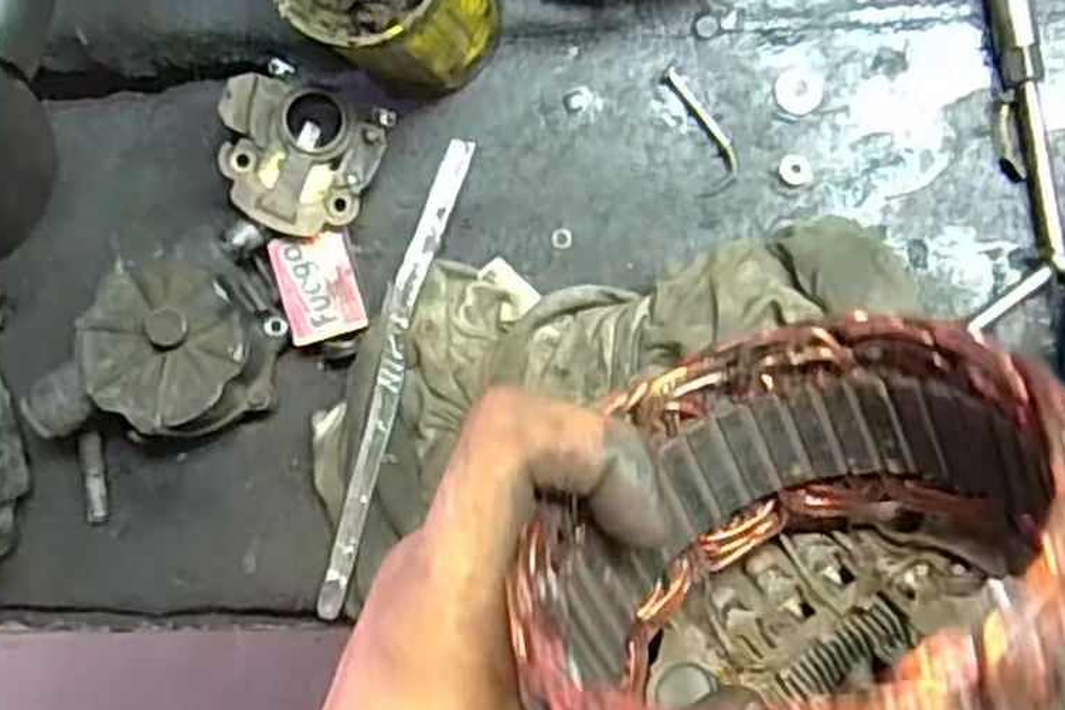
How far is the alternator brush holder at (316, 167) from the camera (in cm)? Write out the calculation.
Endpoints: (217, 153), (385, 153)
Physical span ~ 8.1 cm
Span in pixels = 385 - 217 = 168 px
Focal length ~ 1030 px
Depth = focal length * physical span / span in pixels = 1030 * 8.1 / 168 = 49.7 cm
